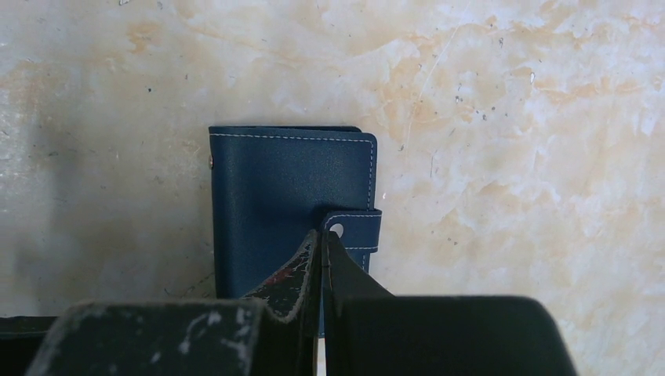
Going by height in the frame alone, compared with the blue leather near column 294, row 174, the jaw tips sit lower.
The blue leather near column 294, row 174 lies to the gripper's left.
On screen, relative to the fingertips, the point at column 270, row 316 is lower.
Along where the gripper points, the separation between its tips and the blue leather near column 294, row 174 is 2.8 centimeters.
